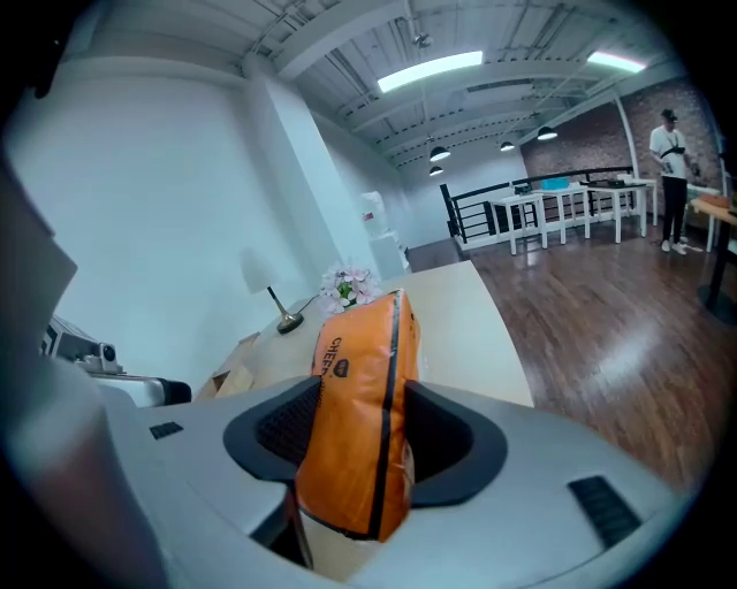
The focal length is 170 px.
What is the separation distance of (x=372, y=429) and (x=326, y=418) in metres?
0.030

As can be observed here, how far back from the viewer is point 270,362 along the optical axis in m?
0.529

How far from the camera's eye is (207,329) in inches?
23.94

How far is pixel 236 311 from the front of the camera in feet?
2.453

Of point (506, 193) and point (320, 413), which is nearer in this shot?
point (320, 413)

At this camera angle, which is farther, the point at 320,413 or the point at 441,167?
the point at 441,167

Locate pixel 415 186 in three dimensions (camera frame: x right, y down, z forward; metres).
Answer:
(1.488, -3.082, 4.584)

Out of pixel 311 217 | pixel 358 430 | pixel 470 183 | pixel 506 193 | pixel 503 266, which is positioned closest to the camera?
pixel 358 430

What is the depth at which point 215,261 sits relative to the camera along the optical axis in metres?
0.687

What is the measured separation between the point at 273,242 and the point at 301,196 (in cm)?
37.3

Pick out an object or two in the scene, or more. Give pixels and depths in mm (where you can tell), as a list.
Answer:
- tissue pack (362,403): 92 mm
- person (668,144)

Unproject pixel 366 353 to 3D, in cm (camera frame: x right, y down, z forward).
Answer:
(0.1, 4.0, 10.8)

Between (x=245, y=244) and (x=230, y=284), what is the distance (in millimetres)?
249

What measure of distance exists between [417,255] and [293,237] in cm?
324.2

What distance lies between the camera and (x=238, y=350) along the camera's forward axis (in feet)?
1.756

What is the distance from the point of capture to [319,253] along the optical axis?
4.019ft

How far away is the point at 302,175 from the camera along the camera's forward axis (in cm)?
100.0

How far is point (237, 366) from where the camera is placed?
0.420 metres
